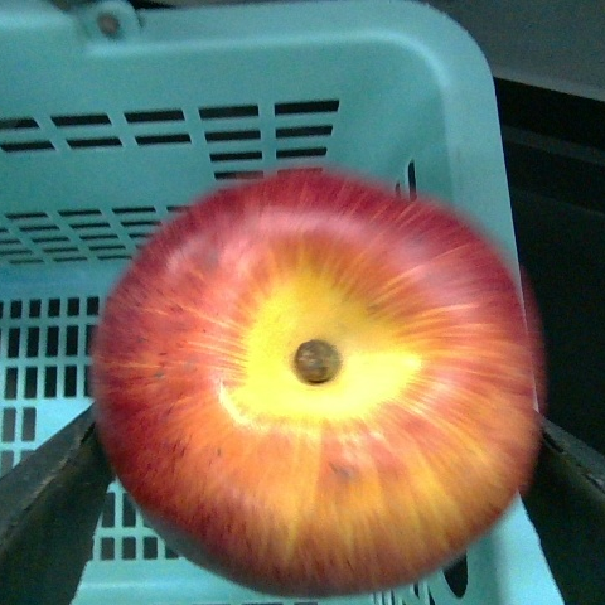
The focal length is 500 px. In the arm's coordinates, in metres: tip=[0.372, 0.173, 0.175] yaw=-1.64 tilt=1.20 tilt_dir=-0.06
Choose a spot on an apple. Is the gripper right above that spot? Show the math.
Apple: pixel (313, 380)
Where the gripper would land: (308, 421)
Error right in the image ≈ -0.002 m
Error up in the image ≈ -0.007 m, after correcting for the viewing angle (in raw pixels, the point is above the landing spot)
Image right, in the arm's axes = (cos(yaw), sin(yaw)) = (cos(-1.64), sin(-1.64)) = (-0.069, -0.998)
Image up, in the arm's axes = (-sin(yaw), cos(yaw)) = (0.998, -0.069)
Move = error right × image right + error up × image up = -0.002 × (-0.069, -0.998) + (-0.007) × (0.998, -0.069) = (-0.007, 0.002) m
Target = tip + move = (0.372, 0.173) + (-0.007, 0.002) = (0.365, 0.175) m
Length of the move = √((-0.007)² + 0.002²) = 0.007 m
Lined up (within 0.02 m)? 0.007 < 0.02, so yes
